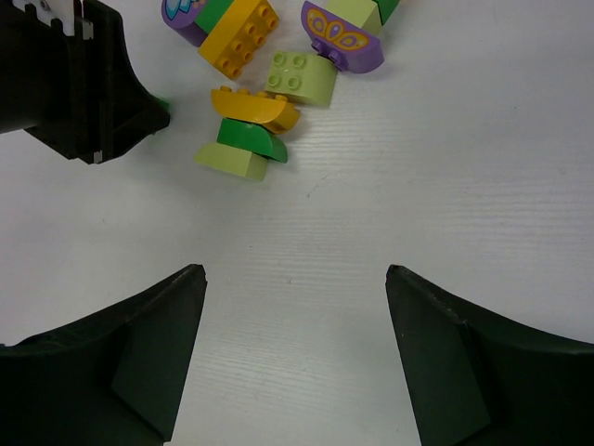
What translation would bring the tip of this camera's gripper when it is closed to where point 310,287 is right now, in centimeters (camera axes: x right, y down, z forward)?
(1.3, 2.9, 13.0)

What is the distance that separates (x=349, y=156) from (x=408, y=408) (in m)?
0.18

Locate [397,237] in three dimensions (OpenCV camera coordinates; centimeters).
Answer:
(7.4, 1.1, 25.9)

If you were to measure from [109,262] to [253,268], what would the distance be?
149mm

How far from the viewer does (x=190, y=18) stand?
0.28 m

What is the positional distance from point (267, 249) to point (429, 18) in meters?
0.20

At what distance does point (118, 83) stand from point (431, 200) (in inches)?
8.98

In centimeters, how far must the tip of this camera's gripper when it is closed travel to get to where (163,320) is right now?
5.8

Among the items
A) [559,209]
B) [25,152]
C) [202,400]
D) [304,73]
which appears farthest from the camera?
[25,152]

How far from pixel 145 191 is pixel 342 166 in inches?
7.15

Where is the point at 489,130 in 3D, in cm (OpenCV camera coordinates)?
(13.0, -6.0, 24.1)

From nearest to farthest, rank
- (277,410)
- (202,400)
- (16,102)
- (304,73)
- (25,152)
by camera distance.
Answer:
1. (16,102)
2. (304,73)
3. (277,410)
4. (202,400)
5. (25,152)

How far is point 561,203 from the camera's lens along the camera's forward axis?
22.7 cm

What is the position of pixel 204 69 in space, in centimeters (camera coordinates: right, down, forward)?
(-7.7, -13.1, 31.4)

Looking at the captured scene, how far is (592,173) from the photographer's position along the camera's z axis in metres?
0.22

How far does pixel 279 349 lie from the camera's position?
28.6 centimetres

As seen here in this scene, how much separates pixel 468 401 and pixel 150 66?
354mm

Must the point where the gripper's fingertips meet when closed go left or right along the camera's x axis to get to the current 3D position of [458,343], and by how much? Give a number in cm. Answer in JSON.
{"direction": "right", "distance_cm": 3.7}

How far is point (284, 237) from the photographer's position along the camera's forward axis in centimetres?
28.7

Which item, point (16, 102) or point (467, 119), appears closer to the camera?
point (16, 102)

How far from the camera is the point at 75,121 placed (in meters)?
0.22

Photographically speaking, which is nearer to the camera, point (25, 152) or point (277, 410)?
point (277, 410)

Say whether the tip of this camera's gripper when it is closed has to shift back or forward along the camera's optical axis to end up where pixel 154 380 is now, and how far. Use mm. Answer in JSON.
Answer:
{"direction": "back", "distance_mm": 50}

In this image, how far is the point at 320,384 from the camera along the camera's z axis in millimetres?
275

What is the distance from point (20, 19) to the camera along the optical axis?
19.7 cm

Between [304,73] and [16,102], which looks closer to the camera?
[16,102]

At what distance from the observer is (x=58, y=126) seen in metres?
0.23
